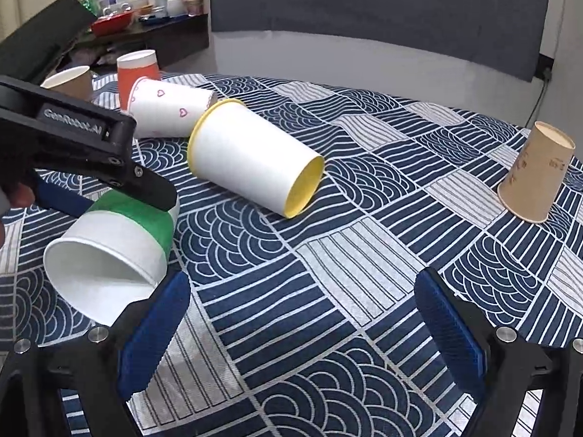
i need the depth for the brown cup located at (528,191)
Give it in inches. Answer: 9.2 in.
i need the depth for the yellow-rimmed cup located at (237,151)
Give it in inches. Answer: 8.6 in.
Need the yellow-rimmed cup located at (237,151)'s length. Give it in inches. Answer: 4.3 in.
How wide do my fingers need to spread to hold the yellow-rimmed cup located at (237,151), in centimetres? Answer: 5.9 cm.
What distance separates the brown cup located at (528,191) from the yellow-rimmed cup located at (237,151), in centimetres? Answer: 27.0 cm.
